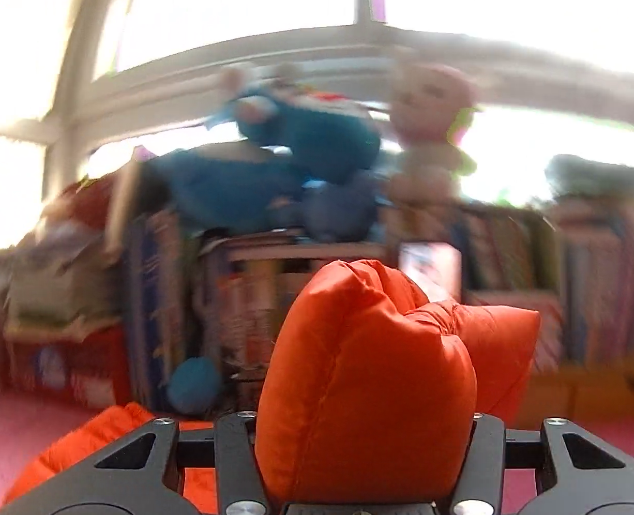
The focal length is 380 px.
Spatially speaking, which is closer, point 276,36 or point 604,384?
point 604,384

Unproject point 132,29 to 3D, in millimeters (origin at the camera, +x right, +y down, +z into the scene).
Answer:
(-460, -567, 749)

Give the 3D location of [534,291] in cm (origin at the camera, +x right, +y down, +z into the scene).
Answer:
(27.7, 3.8, 44.1)

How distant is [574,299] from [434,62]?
418mm

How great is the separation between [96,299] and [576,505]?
1.814ft

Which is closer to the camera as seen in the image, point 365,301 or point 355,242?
point 365,301

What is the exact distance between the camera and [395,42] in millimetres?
570

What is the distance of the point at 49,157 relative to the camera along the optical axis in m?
0.71

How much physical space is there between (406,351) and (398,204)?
1.481 feet

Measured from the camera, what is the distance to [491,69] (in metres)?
0.55

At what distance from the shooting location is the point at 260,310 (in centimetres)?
49.4

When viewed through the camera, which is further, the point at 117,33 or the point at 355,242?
the point at 117,33

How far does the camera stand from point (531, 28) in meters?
0.54

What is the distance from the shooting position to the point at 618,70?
50.0cm

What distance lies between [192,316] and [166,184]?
7.77 inches

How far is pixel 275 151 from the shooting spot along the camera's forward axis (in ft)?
1.67

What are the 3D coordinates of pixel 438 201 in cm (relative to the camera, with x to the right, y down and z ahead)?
(15.4, -7.5, 48.1)

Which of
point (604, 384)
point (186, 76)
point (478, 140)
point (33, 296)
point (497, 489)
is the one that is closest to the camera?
point (497, 489)

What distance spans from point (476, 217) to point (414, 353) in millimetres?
460

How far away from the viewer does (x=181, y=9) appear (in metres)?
0.71

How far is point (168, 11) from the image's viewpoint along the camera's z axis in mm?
722

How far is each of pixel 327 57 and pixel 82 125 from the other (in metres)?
0.56

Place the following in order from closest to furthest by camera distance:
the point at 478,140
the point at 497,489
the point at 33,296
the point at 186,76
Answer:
the point at 497,489, the point at 33,296, the point at 478,140, the point at 186,76
